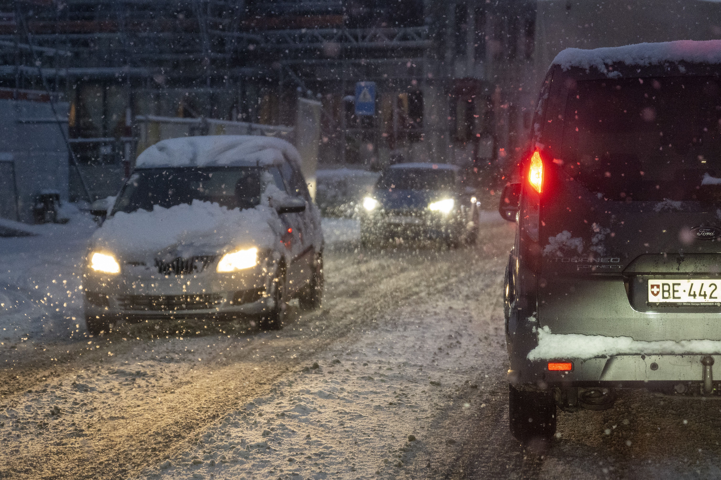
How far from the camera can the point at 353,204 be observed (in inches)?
1941

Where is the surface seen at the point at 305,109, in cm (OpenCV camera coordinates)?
(-137, -324, 4181)

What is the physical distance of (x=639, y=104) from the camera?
820 cm

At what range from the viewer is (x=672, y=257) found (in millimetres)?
7910

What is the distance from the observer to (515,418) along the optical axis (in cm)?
916

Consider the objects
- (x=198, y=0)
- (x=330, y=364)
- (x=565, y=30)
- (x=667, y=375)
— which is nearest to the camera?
(x=667, y=375)

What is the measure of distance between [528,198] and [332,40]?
179 feet

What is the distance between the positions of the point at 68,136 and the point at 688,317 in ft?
115

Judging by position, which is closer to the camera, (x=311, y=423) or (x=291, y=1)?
(x=311, y=423)

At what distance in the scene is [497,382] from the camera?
39.8 feet

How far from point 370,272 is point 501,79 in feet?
154

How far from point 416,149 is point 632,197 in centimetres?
5706

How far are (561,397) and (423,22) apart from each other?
183ft

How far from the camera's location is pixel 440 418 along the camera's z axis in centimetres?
1034

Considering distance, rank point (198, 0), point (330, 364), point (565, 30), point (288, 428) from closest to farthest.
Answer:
point (288, 428)
point (330, 364)
point (198, 0)
point (565, 30)

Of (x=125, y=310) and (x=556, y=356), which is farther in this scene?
(x=125, y=310)

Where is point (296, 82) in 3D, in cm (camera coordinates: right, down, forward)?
(-245, -602, 6412)

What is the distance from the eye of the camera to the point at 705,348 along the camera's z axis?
787 centimetres

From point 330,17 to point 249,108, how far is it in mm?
4725

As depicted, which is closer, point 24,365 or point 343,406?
point 343,406

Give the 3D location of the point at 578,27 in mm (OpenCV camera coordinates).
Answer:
(9605, -9391, 74125)

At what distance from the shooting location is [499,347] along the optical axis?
47.7 feet

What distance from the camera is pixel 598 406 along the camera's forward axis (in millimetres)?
9109
